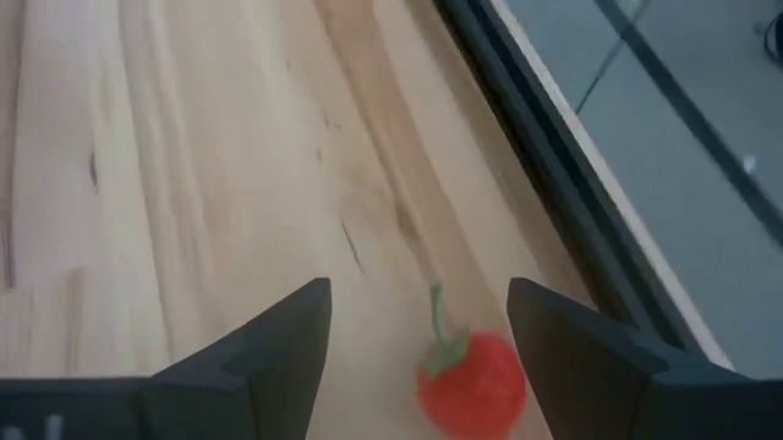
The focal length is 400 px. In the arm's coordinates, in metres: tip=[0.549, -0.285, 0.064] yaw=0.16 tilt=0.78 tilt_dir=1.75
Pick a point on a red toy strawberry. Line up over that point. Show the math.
Red toy strawberry: pixel (474, 381)
Spot straight below the gripper: (414, 327)
Offset right in the picture ≈ 0.018 m
Offset up in the picture ≈ -0.023 m
Picture right, in the arm's axes = (cos(yaw), sin(yaw)) = (cos(0.16), sin(0.16)) = (0.987, 0.159)
Picture up, in the arm's axes = (-sin(yaw), cos(yaw)) = (-0.159, 0.987)
Move = offset right * picture right + offset up * picture up = 0.018 * (0.987, 0.159) + (-0.023) * (-0.159, 0.987) = (0.021, -0.020) m
Goal = tip + move = (0.549, -0.285) + (0.021, -0.020) = (0.570, -0.305) m
Length of the move = sqrt(0.021^2 + (-0.020)^2) = 0.029 m
Lined up before the move (within 0.02 m)? 0.029 >= 0.02, so no
